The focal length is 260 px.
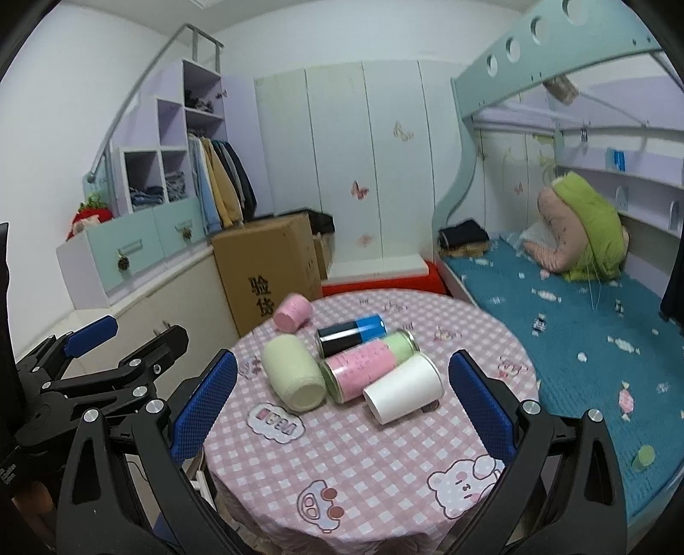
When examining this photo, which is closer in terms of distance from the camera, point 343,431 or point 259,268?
point 343,431

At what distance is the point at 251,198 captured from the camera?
163.3 cm

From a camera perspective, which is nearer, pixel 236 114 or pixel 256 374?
pixel 256 374

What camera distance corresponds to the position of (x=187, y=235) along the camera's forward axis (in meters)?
1.128

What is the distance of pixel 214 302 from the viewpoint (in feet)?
3.933

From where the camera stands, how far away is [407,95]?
143.5 centimetres

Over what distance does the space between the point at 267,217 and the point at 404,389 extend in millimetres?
1687

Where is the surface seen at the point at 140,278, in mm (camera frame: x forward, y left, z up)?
(830, 803, -3)

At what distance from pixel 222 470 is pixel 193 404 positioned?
281 mm

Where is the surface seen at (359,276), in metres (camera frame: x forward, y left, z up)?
(1.621, -0.113, 0.008)

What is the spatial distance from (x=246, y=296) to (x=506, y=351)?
1.178 metres

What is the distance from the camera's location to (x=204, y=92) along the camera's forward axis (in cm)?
139.0

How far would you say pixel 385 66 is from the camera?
1.364 meters

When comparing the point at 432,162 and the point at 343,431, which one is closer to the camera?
the point at 343,431

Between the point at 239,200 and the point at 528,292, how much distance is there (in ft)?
5.511

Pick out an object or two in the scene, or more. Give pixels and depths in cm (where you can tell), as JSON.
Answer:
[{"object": "small pink cup", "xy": [292, 312], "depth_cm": 53.2}, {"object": "white cup", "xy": [403, 389], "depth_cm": 28.7}, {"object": "bed", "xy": [577, 324]}, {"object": "round desk", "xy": [375, 468], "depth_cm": 23.8}, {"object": "cardboard box", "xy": [273, 273], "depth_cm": 120.7}]

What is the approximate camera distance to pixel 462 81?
3.876 feet

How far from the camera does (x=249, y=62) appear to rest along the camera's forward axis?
1382 mm
